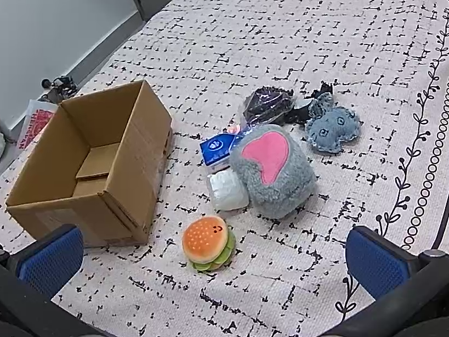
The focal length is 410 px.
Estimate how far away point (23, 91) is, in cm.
166.6
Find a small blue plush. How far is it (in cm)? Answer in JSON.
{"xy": [333, 127], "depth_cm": 45.6}
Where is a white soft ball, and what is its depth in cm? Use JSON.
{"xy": [229, 191], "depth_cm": 43.7}
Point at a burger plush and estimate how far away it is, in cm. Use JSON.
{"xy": [210, 243], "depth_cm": 39.5}
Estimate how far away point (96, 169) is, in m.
0.596
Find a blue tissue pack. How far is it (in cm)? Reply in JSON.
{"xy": [216, 150], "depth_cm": 50.0}
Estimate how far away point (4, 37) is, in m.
1.535
